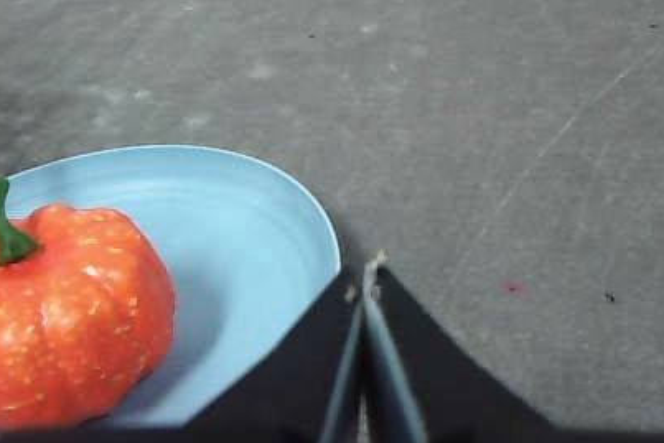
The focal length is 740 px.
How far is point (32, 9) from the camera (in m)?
0.60
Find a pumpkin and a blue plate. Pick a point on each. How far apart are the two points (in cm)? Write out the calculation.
Pumpkin: at (46, 315), depth ≈ 23.1 cm
Blue plate: at (252, 226), depth ≈ 33.1 cm
Difference across the image ≈ 5.1 cm
Depth difference = 33.1 - 23.1 = 10.0 cm
Distance = √(difference across the image² + depth difference²) = √(5.1² + 10.0²) = 11.2 cm
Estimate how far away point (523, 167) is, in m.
0.36
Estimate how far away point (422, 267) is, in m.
0.31
